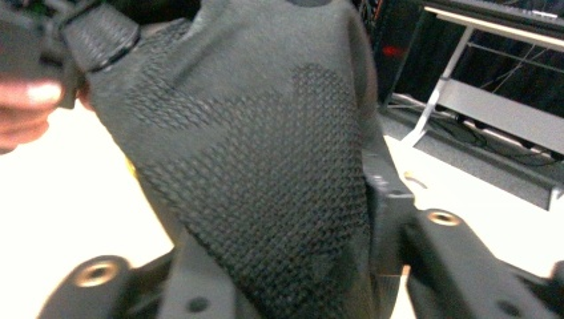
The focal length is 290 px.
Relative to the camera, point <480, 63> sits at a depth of 166 centimeters.
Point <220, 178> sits 6 centimeters from the camera.
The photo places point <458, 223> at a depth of 7 centimeters.
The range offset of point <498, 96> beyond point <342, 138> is 135 centimeters.
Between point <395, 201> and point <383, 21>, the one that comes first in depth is point <395, 201>.
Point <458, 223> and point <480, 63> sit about 202 centimeters from each other.
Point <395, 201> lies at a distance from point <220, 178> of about 5 centimeters.
